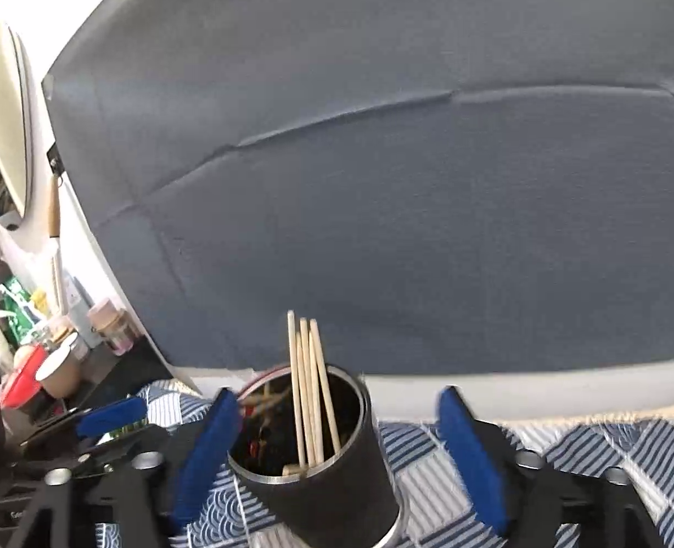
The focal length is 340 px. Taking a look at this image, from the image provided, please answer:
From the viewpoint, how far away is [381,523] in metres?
0.216

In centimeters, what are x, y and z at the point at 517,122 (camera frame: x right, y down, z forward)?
(14.3, -12.4, 22.3)

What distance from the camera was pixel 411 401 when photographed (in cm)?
37.8

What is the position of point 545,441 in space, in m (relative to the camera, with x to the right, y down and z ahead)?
(0.215, 0.164, 0.264)

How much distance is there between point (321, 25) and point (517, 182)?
0.695 feet

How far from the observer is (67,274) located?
1.861 ft

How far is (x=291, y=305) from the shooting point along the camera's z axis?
401 millimetres

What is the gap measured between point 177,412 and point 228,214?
326 millimetres

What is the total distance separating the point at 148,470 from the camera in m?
0.067

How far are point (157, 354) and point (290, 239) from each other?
44.6cm

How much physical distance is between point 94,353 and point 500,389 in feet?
2.513

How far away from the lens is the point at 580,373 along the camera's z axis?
12.30 inches

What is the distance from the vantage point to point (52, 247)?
42.5cm

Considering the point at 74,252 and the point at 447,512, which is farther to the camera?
the point at 74,252

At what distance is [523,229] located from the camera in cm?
26.5

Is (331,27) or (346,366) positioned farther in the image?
(346,366)

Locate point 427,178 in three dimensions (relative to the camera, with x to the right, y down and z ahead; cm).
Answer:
(7.7, -8.3, 27.4)

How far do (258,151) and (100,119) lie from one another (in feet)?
0.901

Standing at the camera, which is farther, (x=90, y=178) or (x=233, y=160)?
(x=90, y=178)

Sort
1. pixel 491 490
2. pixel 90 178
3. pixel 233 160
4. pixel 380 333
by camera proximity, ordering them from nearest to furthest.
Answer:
pixel 491 490 → pixel 233 160 → pixel 380 333 → pixel 90 178

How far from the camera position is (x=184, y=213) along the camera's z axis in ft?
1.259

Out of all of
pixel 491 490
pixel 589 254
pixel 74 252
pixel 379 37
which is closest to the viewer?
pixel 491 490
